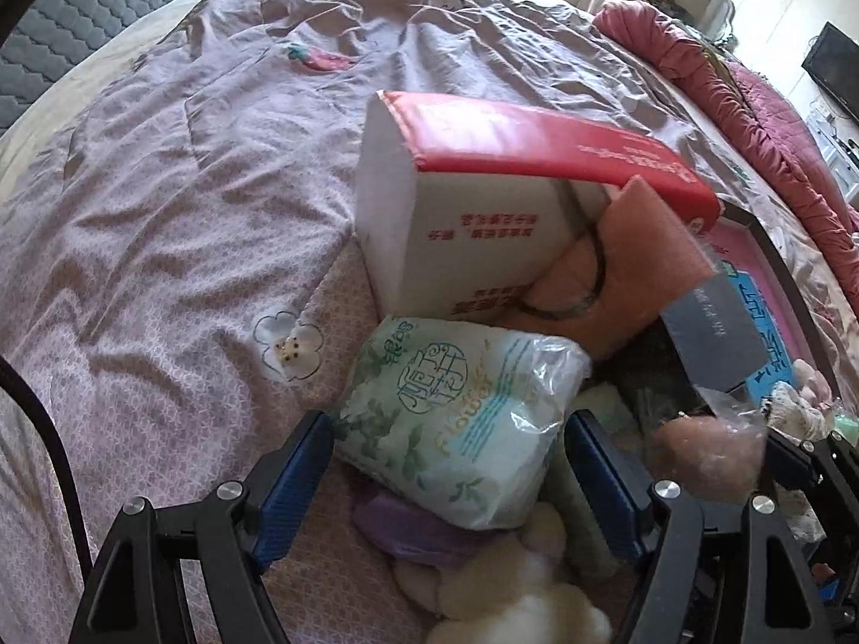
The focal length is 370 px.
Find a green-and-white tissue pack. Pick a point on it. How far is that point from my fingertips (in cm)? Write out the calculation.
Where the fingertips would meet: pixel (450, 413), depth ≈ 13.1 cm
Green-and-white tissue pack: pixel (456, 419), depth ≈ 10.0 cm
Ahead = object depth - fingertip depth = 10.0 - 13.1 = -3.1 cm
Right of the fingertips ≈ 0.1 cm
Down from the fingertips ≈ -0.6 cm
Distance = √(ahead² + right² + down²) = √((-3.1)² + 0.1² + (-0.6)²) = 3.2 cm
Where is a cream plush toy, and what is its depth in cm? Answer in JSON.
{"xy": [515, 604], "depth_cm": 8.4}
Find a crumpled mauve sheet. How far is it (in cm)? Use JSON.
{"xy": [187, 138], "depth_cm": 17.6}
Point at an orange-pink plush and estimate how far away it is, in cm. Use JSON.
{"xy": [628, 258], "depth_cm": 11.7}
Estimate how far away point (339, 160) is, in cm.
19.8
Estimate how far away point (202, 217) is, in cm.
14.8
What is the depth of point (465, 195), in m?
0.103
